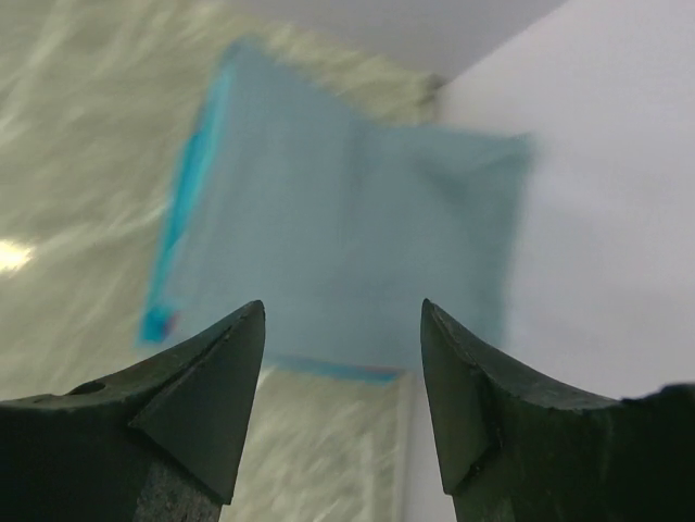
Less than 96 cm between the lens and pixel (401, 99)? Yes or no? yes
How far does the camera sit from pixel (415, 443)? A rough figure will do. 45 cm
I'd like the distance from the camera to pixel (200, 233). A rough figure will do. 30 cm
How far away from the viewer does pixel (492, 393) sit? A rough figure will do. 7 cm
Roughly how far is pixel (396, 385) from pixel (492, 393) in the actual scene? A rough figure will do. 39 cm
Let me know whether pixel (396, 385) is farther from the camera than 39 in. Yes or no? no
